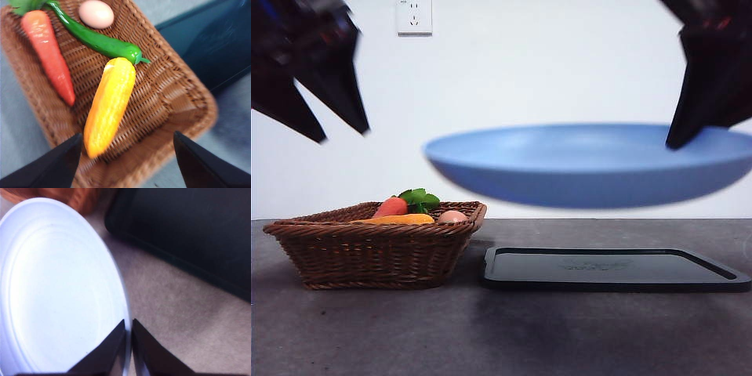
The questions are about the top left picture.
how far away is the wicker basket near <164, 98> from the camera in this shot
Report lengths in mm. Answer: Roughly 279 millimeters.
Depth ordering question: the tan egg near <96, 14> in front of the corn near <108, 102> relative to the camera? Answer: No.
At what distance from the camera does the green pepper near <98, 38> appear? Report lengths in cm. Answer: Roughly 28.4 centimeters.
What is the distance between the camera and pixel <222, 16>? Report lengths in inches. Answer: Roughly 14.4 inches.
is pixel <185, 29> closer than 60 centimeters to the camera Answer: Yes.
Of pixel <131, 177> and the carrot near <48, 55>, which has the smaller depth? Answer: Pixel <131, 177>.
